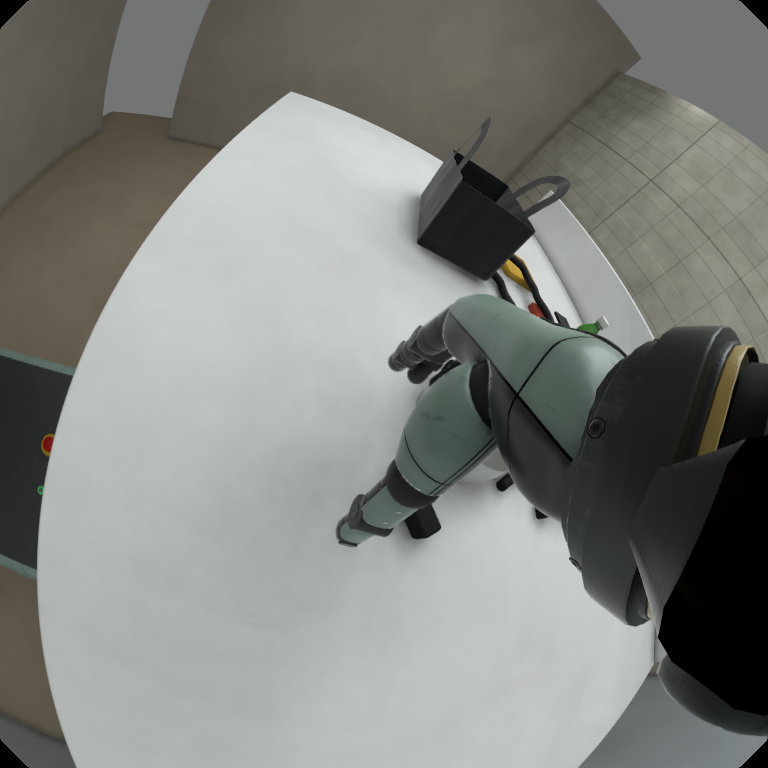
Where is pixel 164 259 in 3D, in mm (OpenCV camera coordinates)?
(-206, -117, 230)

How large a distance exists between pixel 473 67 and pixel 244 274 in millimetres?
2013

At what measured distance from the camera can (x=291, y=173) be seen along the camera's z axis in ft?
1.299

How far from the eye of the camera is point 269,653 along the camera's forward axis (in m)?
0.144

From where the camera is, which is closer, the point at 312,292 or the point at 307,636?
the point at 307,636

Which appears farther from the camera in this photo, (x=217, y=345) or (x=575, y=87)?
(x=575, y=87)

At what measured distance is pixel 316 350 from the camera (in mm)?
277

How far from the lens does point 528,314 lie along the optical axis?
0.095 metres

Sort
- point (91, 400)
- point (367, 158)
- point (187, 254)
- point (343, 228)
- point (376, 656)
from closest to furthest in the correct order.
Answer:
1. point (91, 400)
2. point (376, 656)
3. point (187, 254)
4. point (343, 228)
5. point (367, 158)

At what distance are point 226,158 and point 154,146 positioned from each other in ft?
6.069

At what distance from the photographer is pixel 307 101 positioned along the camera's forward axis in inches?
25.12

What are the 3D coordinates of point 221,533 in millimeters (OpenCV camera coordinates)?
(-106, 97, 170)

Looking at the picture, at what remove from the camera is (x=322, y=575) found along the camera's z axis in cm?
19.0

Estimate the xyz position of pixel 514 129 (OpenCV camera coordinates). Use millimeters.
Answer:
(846, -1650, 1451)

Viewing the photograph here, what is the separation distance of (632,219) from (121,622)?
1837 mm

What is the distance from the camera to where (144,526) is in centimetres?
14.4

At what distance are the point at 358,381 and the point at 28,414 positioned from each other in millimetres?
749

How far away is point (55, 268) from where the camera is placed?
0.676 meters

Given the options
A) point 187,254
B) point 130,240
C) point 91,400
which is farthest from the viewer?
point 130,240

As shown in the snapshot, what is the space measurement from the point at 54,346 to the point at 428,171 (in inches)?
50.80

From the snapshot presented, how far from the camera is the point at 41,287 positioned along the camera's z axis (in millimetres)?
623

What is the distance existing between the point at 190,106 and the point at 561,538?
249.7 centimetres

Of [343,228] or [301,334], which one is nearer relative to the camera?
[301,334]
